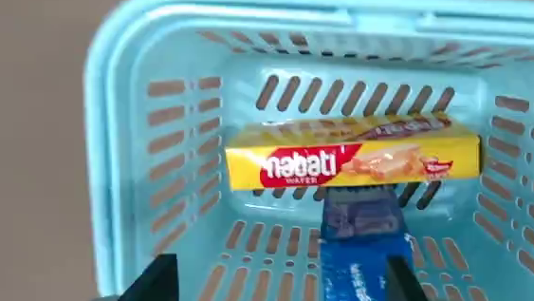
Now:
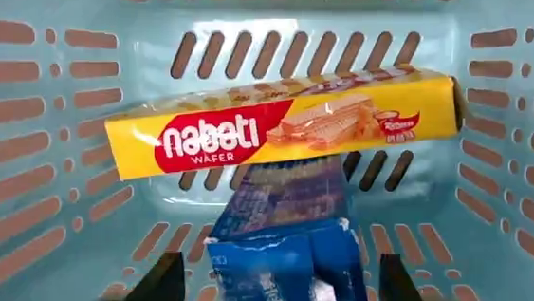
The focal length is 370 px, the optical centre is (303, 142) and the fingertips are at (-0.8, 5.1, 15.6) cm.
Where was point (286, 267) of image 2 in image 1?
[368, 261]
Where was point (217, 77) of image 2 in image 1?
[292, 111]
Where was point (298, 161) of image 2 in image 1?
[362, 187]
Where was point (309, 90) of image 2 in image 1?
[370, 133]
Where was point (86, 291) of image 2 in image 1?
[199, 269]
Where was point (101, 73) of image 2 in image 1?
[211, 107]
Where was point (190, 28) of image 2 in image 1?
[274, 72]
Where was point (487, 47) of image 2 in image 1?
[507, 108]
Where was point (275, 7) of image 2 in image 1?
[343, 62]
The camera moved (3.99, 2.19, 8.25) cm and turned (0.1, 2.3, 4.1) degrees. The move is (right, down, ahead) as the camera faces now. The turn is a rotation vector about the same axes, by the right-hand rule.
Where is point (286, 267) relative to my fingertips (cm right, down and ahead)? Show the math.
Match in image 1: (368, 261)
Lens distortion: small
With the camera's turn undone = (368, 261) rotated by (-0.1, -2.3, -4.1) degrees = (361, 257)
Disparity in x = 361 − 286 = 75 px
Pixels from centre = 361 − 303 = 58 px
Depth = (focal length × move right − pixels from centre × move ahead) / disparity = (370 × 3.99 − 58 × 8.25) / 75 = (1476.3 − 478.5) / 75 = 997.8 / 75 = 13.3 cm
Right of the camera = (x − centre x) × depth / focal length = (286 − 303) × 13.3 / 370 = -0.6 cm
Down from the camera = (y − centre y) × depth / focal length = (267 − 142) × 13.3 / 370 = 4.5 cm
Offset = (right, down, depth) − fingertips = (-0.6, 4.5, 13.3) − (-0.8, 5.1, 15.6) = (0.2, -0.6, -2.3) cm
Between the fingers? yes
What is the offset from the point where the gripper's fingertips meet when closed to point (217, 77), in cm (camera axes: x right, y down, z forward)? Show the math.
Match in image 1: (292, 111)
Lens distortion: small
With the camera's turn undone = (292, 111) rotated by (-0.1, -2.3, -4.1) degrees = (275, 113)
Disparity in x = 275 − 217 = 58 px
Pixels from centre = 275 − 303 = -28 px
Depth = (focal length × move right − pixels from centre × move ahead) / disparity = (370 × 3.99 − (-28) × 8.25) / 58 = (1476.3 − (-231)) / 58 = 1707.3 / 58 = 29.4 cm
Right of the camera = (x − centre x) × depth / focal length = (217 − 303) × 29.4 / 370 = -6.8 cm
Down from the camera = (y − centre y) × depth / focal length = (77 − 142) × 29.4 / 370 = -5.2 cm
Offset = (right, down, depth) − fingertips = (-6.8, -5.2, 29.4) − (-0.8, 5.1, 15.6) = (-6.0, -10.3, 13.8) cm
Between the fingers? no
